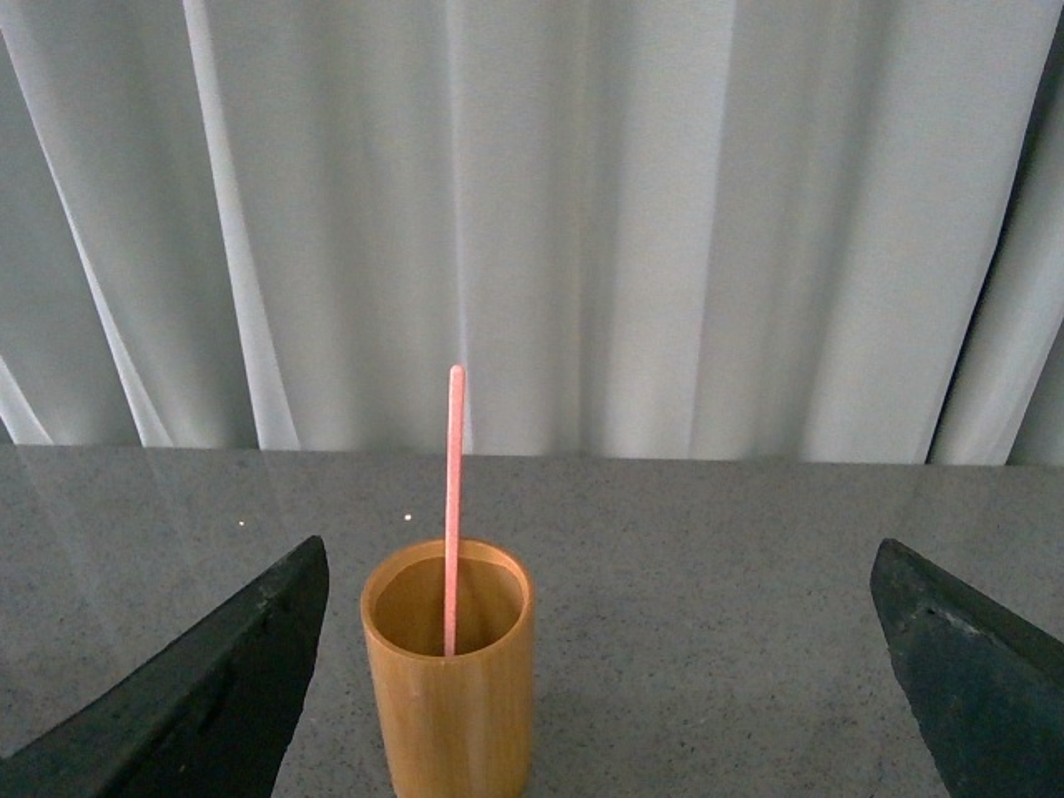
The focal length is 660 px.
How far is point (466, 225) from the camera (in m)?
0.523
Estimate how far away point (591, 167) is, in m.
0.534
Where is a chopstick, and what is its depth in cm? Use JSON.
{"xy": [453, 501], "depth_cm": 33.6}
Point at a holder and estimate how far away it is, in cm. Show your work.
Position in the image: (449, 695)
Endpoints: (371, 668), (532, 668)
Size in pixels = 532 - 371 = 161 px
Actual size ≈ 7.5 cm
Distance from the camera = focal length * actual size / size in pixels = 660 * 7.5 / 161 = 30.7 cm
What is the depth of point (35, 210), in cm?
56.8
